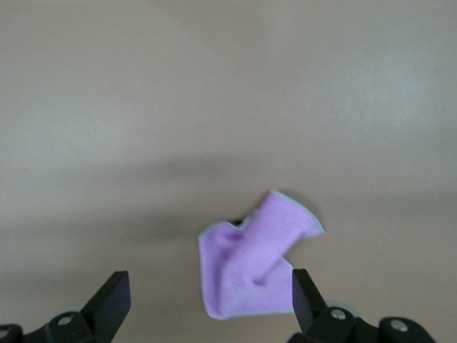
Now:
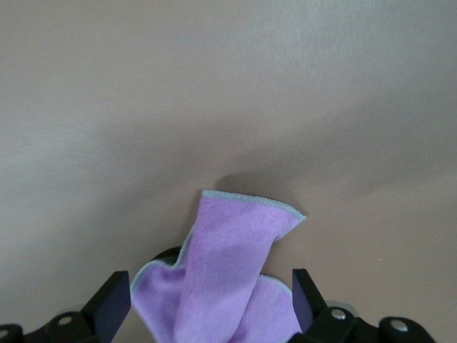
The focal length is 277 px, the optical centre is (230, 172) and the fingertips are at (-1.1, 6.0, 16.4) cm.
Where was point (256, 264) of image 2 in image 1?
[287, 242]
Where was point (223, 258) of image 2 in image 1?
[271, 229]
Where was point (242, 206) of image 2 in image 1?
[291, 206]
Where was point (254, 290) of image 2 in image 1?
[277, 262]
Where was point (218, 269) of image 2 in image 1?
[265, 235]
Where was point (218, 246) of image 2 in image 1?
[270, 222]
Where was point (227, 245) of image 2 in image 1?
[275, 224]
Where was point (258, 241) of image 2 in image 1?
[293, 229]
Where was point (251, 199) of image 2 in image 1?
[298, 205]
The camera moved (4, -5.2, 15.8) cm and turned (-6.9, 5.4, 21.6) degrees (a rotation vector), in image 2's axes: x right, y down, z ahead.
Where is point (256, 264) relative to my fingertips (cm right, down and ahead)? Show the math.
Same point in image 1: (287, 242)
Lens distortion: small
Corrected for the turn = (287, 242) rotated by (6.9, -5.4, -21.6) degrees = (275, 187)
Parallax in y = 187 - 264 = -77 px
Pixels from centre = 187 - 172 = 15 px
Depth = (focal length * move down - pixels from centre * move ahead) / parallax = (277 * (-5.2) - 15 * 15.8) / (-77) = (-1440.4 - 237) / (-77) = -1677.4 / (-77) = 21.8 cm
Right of the camera = (x - centre x) * depth / focal length = (256 - 230) * 21.8 / 277 = 2.0 cm
Down from the camera = (y - centre y) * depth / focal length = (264 - 172) * 21.8 / 277 = 7.2 cm
From the fingertips = (right, down, depth) - fingertips = (2.0, 7.2, 21.8) - (-1.1, 6.0, 16.4) = (3.1, 1.2, 5.4) cm
If I closed now, would that point be between the fingertips? no
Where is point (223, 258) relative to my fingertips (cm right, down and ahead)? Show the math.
Same point in image 1: (271, 229)
Lens distortion: small
Corrected for the turn = (271, 229) rotated by (6.9, -5.4, -21.6) degrees = (256, 181)
Parallax in y = 181 - 258 = -77 px
Pixels from centre = 181 - 172 = 9 px
Depth = (focal length * move down - pixels from centre * move ahead) / parallax = (277 * (-5.2) - 9 * 15.8) / (-77) = (-1440.4 - 142.2) / (-77) = -1582.6 / (-77) = 20.6 cm
Right of the camera = (x - centre x) * depth / focal length = (223 - 230) * 20.6 / 277 = -0.5 cm
Down from the camera = (y - centre y) * depth / focal length = (258 - 172) * 20.6 / 277 = 6.4 cm
From the fingertips = (right, down, depth) - fingertips = (-0.5, 6.4, 20.6) - (-1.1, 6.0, 16.4) = (0.6, 0.4, 4.2) cm
If I closed now, would that point be between the fingertips? no
